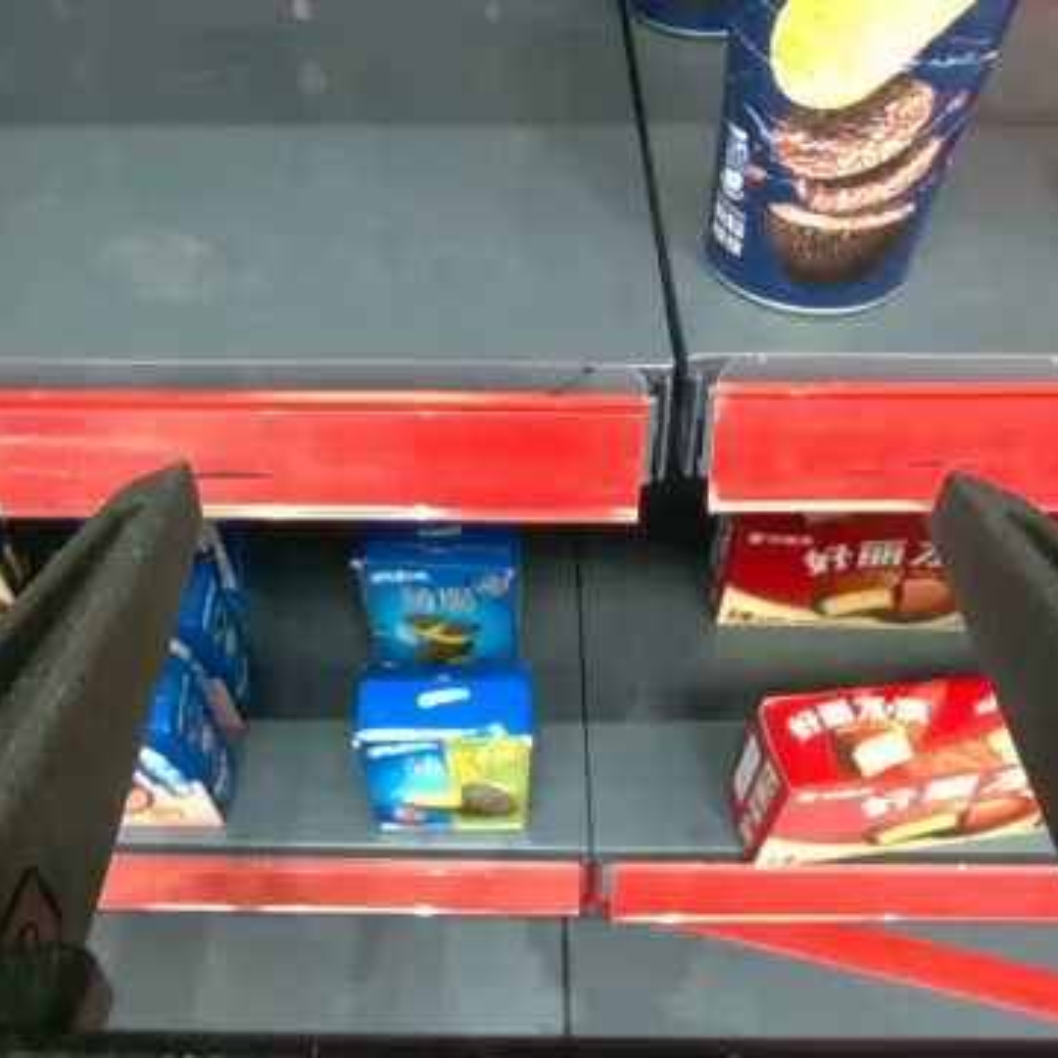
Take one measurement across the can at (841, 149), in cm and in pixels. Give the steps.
Physical span ≈ 6.9 cm
Opposite edges: (721, 136), (946, 161)
Span in pixels = √((946 - 721)² + (161 - 136)²) = 226 px
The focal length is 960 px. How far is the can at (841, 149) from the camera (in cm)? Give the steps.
Depth = focal length · physical span / span in pixels = 960 · 6.9 / 226 = 29.3 cm
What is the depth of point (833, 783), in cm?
53.9
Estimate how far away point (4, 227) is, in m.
0.341
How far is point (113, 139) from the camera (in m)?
0.378
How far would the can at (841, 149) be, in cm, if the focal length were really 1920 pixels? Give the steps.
Depth = focal length · physical span / span in pixels = 1920 · 6.9 / 226 = 58.6 cm
